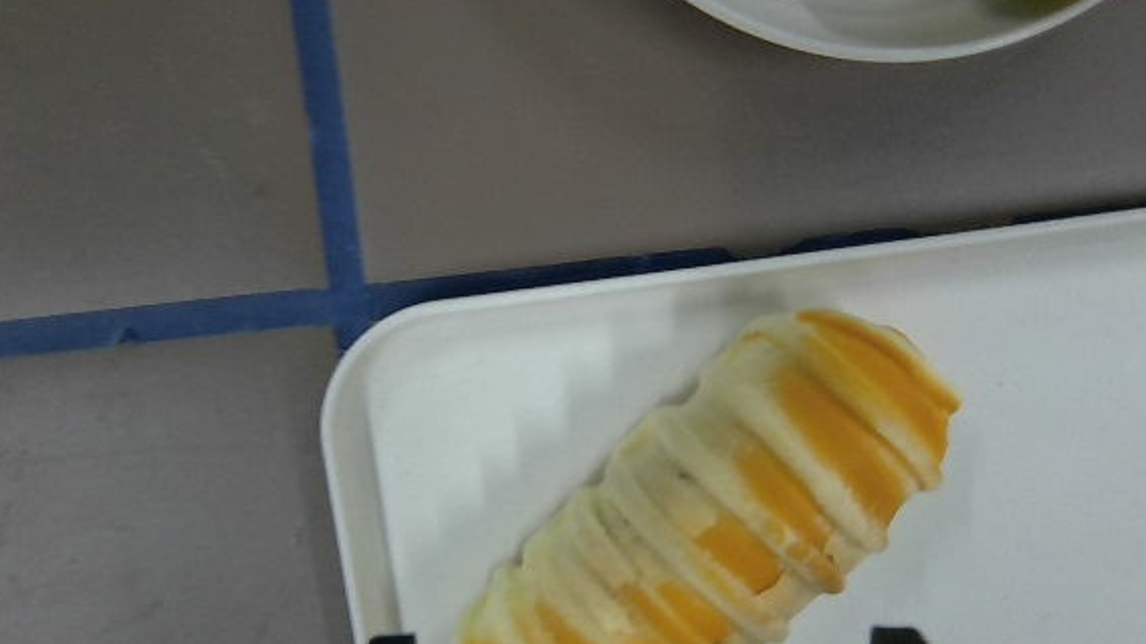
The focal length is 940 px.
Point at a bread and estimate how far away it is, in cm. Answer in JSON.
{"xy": [735, 509], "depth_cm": 22.1}
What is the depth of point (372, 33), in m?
0.241
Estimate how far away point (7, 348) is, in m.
0.248
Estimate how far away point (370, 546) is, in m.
0.256
